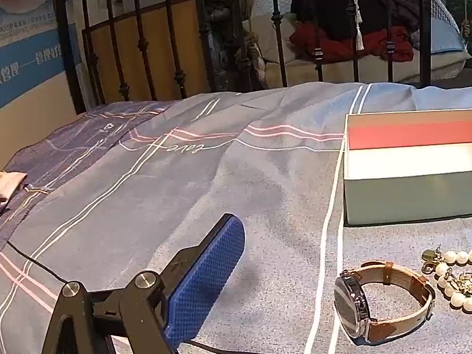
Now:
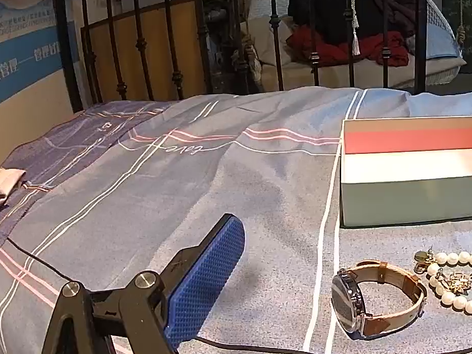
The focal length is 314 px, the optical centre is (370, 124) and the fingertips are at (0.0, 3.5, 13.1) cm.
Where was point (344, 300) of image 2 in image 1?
[348, 303]
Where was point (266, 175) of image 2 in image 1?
[268, 173]
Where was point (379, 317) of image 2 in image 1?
[384, 322]
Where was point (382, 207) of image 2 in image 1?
[388, 204]
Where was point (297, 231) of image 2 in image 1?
[299, 230]
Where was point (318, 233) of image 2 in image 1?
[321, 232]
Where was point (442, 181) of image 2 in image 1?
[450, 175]
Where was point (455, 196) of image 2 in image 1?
[464, 192]
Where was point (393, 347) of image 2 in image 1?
[400, 353]
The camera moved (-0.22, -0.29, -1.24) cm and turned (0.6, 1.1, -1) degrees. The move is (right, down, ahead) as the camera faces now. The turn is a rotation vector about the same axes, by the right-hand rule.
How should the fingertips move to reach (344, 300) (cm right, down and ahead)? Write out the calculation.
Same point in image 1: (348, 303)
Lens distortion: too large to triangulate
Depth ≈ 16.9 cm
Right of the camera ≈ -1.6 cm
Down from the camera ≈ 10.8 cm
From the fingertips = (right, down, depth) - fingertips = (-1.6, 10.8, 16.9) - (0.0, 3.5, 13.1) = (-1.6, 7.3, 3.8) cm
Between the fingers? no
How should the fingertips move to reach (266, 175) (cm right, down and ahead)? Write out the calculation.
Same point in image 1: (268, 173)
Lens distortion: small
Without the rotation = (268, 173) rotated by (-0.6, -1.1, 1) degrees = (260, 175)
Disparity in x = 260 - 266 = -6 px, too small to triangulate
Depth ≈ 34.3 cm
Right of the camera ≈ -11.9 cm
Down from the camera ≈ 5.9 cm
From the fingertips = (right, down, depth) - fingertips = (-11.9, 5.9, 34.3) - (0.0, 3.5, 13.1) = (-11.9, 2.4, 21.2) cm
Between the fingers? no
